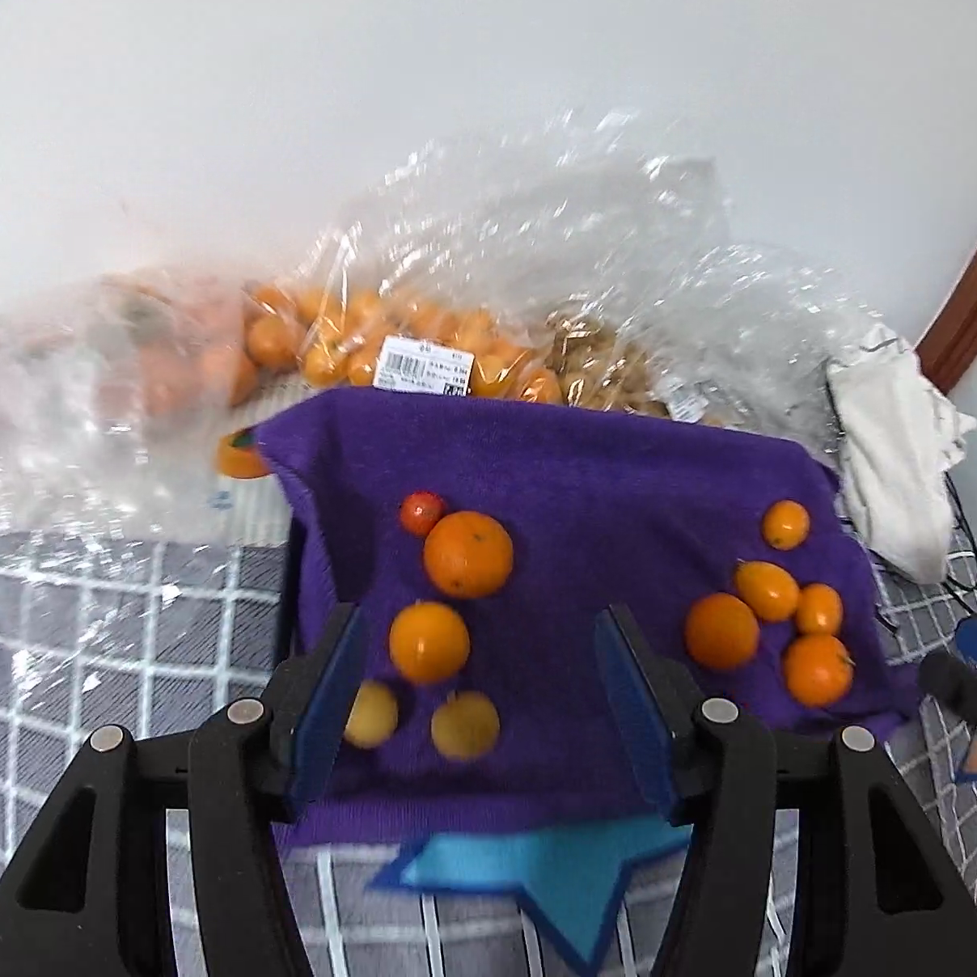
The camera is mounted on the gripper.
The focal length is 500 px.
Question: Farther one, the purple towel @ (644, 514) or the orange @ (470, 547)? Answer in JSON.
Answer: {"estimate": "purple towel"}

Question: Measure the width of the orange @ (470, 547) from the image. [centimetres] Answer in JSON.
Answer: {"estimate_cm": 4.1}

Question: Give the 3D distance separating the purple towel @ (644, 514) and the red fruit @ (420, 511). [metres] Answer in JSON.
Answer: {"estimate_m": 0.133}

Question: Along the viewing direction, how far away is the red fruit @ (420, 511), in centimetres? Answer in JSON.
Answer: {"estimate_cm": 24.3}

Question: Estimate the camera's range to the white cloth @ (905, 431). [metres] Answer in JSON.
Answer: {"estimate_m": 0.286}

